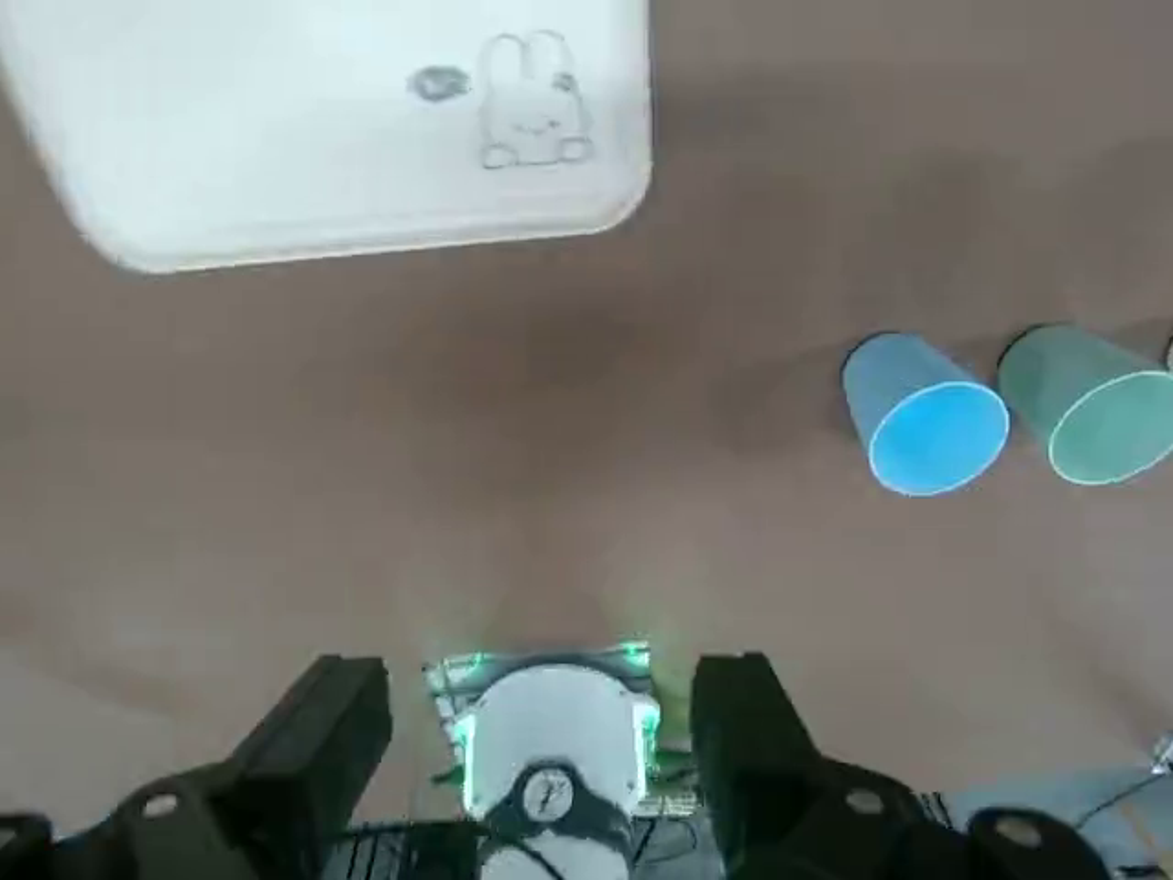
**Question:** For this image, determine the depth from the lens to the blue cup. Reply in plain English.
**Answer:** It's roughly 437 mm from the lens.

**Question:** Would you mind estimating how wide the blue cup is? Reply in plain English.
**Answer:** Around 70 mm, I'd say.

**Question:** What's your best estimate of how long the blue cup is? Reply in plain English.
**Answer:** That's around 104 mm.

